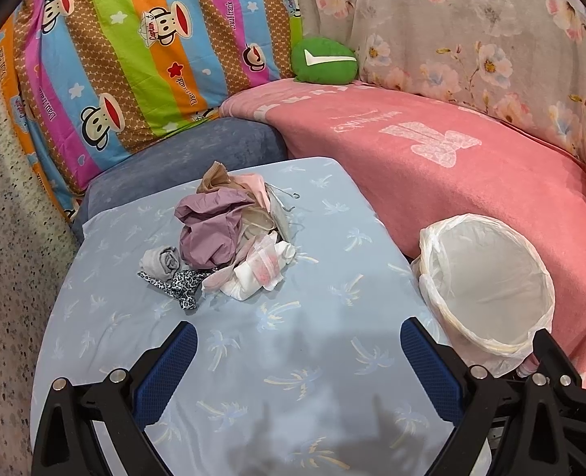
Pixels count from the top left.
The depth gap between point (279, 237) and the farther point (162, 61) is 0.344 m.
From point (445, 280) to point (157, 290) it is 0.525 m.
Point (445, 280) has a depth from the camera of 0.431 m.
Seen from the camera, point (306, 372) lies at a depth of 0.229 m.
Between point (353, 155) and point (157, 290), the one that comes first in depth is point (157, 290).
